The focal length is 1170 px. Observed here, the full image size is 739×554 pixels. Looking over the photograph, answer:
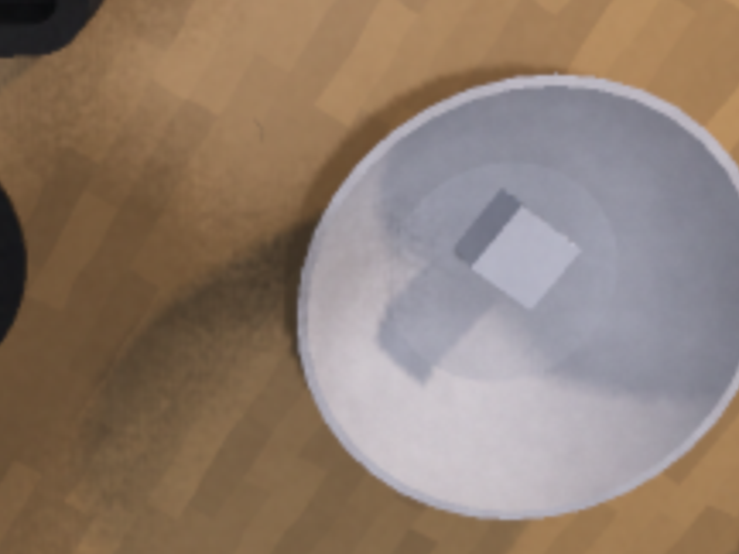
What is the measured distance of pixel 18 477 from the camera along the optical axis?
15.18 inches

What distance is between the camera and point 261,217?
0.370m

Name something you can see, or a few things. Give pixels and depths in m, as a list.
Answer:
- cube (514,247): 0.357 m
- bowl (566,364): 0.395 m

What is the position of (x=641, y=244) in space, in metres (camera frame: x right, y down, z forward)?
(0.084, -0.010, 0.382)

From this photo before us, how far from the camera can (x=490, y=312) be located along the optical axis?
15.26 inches

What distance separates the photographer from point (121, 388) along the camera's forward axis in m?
0.381

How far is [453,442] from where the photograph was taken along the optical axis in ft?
1.256

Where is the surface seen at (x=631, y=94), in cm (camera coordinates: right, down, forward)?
(7.0, -5.0, 33.5)

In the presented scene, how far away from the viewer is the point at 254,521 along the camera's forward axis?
40.3 centimetres

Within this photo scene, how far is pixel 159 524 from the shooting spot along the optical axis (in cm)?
39.9

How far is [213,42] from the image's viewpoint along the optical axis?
352 mm
